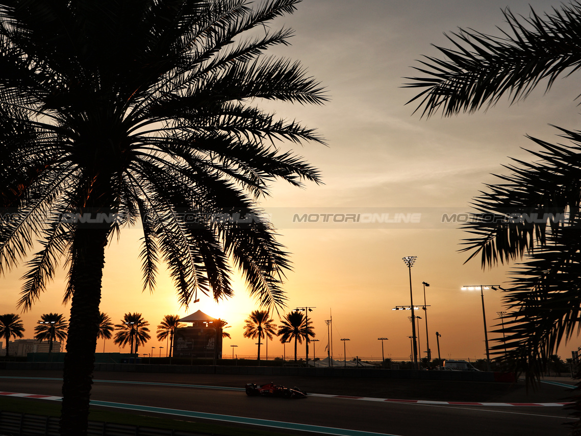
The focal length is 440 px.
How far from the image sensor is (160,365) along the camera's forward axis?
4764 centimetres

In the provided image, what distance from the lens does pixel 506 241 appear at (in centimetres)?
404

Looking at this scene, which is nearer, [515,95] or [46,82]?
[515,95]

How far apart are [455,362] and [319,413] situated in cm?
3318

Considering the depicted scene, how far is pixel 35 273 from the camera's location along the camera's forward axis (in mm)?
9263

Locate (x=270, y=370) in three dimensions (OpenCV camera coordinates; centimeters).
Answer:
(-206, 1526, 4416)

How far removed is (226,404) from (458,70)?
24.1m

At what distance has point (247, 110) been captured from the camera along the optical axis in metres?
10.2

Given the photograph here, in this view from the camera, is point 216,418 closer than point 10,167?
No

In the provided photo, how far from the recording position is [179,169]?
10614 mm

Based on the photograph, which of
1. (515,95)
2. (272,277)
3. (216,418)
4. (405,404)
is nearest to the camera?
(515,95)

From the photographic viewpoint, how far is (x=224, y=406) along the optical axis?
2417cm

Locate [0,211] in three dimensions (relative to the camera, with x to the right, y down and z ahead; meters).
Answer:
(-5.43, -0.12, 8.18)

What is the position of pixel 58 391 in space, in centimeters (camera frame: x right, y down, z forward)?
(-1572, 1175, 2964)

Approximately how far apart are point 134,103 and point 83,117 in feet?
3.66

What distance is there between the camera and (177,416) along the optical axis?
2129cm

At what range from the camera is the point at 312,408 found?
23.5m

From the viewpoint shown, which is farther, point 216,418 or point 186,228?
point 216,418

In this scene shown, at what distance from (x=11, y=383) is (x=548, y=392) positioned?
3968 cm

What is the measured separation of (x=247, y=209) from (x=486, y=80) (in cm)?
683

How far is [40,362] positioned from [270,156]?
51.8 meters

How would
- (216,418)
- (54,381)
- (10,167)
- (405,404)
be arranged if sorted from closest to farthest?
(10,167), (216,418), (405,404), (54,381)

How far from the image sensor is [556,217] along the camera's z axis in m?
3.93
